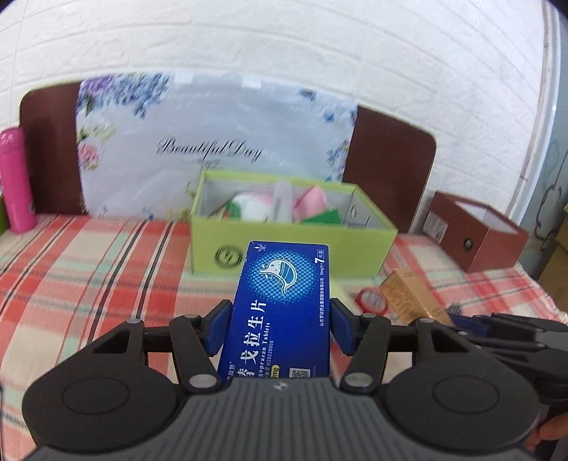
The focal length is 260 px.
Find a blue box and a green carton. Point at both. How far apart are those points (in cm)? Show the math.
Blue box: at (279, 327), depth ≈ 12.5 cm
Green carton: at (359, 244), depth ≈ 34.8 cm
Difference across the image ≈ 11.4 cm
Depth difference = 34.8 - 12.5 = 22.3 cm
Total distance = √(difference across the image² + depth difference²) = √(11.4² + 22.3²) = 25.0 cm
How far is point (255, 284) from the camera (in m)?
0.145
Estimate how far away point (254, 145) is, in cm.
41.3
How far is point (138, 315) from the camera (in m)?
0.259
